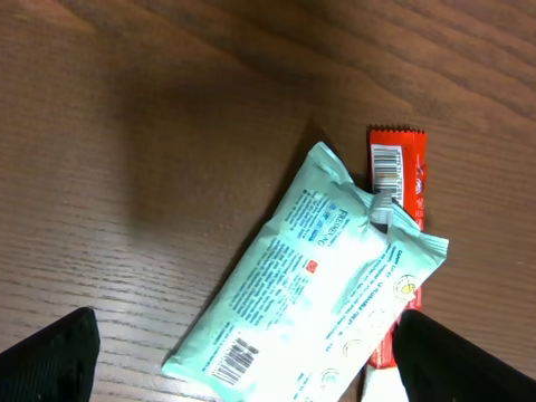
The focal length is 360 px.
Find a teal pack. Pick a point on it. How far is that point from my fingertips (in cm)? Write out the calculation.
Where the fingertips would meet: at (240, 330), depth: about 9.5 cm
Teal pack: at (316, 292), depth: about 16.3 cm
Forward = object depth - fingertip depth = 16.3 - 9.5 = 6.8 cm
Right of the fingertips: about 3.4 cm
Down from the fingertips: about 0.7 cm
Total distance = sqrt(forward^2 + right^2 + down^2) = sqrt(6.8^2 + 3.4^2 + 0.7^2) = 7.6 cm
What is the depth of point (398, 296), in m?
0.162
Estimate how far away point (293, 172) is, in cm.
18.1
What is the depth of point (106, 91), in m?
0.165
